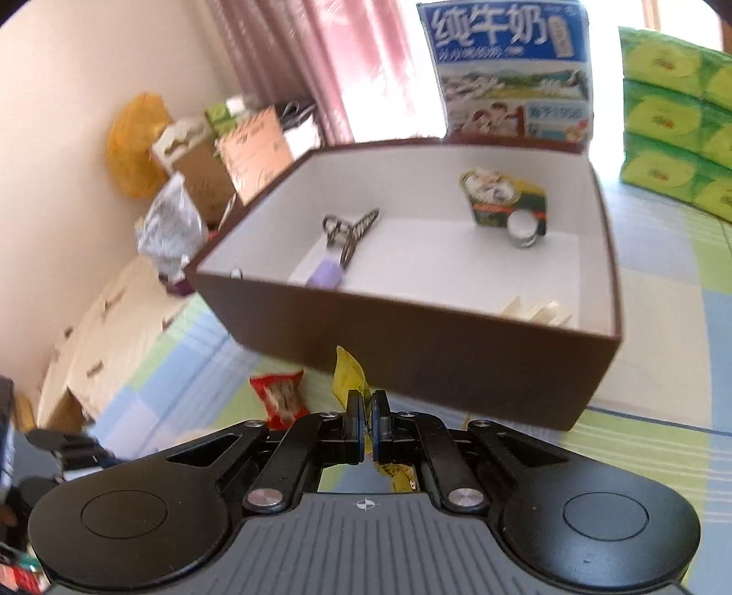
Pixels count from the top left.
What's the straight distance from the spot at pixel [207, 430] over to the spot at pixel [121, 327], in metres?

It comes to 1.040 m.

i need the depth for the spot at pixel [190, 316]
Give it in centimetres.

Maybe 43.9 cm.

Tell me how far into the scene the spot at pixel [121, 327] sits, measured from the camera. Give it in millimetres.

1028 mm or so.

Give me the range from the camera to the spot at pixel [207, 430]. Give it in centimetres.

Around 30.2 cm.

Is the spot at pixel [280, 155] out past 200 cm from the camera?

no

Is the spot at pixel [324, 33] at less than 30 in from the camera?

no

